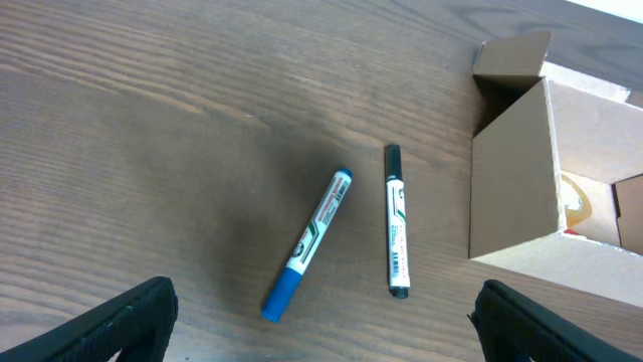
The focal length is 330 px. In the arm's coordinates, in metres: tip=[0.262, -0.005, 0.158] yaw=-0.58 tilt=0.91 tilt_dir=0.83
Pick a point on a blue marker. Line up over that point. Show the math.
Blue marker: pixel (288, 281)
Going straight down, the gripper lands at: (277, 318)
Offset right in the image ≈ 0.007 m
Offset up in the image ≈ 0.027 m
Image right, in the arm's axes = (cos(yaw), sin(yaw)) = (cos(-0.58), sin(-0.58)) = (0.836, -0.548)
Image up, in the arm's axes = (-sin(yaw), cos(yaw)) = (0.548, 0.836)
Move = offset right · image right + offset up · image up = 0.007 · (0.836, -0.548) + 0.027 · (0.548, 0.836) = (0.021, 0.019) m
New position = tip + move = (0.262, -0.005) + (0.021, 0.019) = (0.283, 0.014) m
Distance to move = √(0.021² + 0.019²) = 0.028 m
Already lined up (within 0.02 m)? 0.028 ≥ 0.02, so no
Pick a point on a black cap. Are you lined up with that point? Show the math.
Black cap: pixel (392, 150)
Going straight down, the gripper lands at: (277, 318)
Offset right in the image ≈ 0.100 m
Offset up in the image ≈ 0.153 m
Image right, in the arm's axes = (cos(yaw), sin(yaw)) = (cos(-0.58), sin(-0.58)) = (0.836, -0.548)
Image up, in the arm's axes = (-sin(yaw), cos(yaw)) = (0.548, 0.836)
Move = offset right · image right + offset up · image up = 0.100 · (0.836, -0.548) + 0.153 · (0.548, 0.836) = (0.167, 0.073) m
New position = tip + move = (0.262, -0.005) + (0.167, 0.073) = (0.429, 0.068) m
Distance to move = √(0.167² + 0.073²) = 0.182 m
Lined up (within 0.02 m)? 0.182 ≥ 0.02, so no
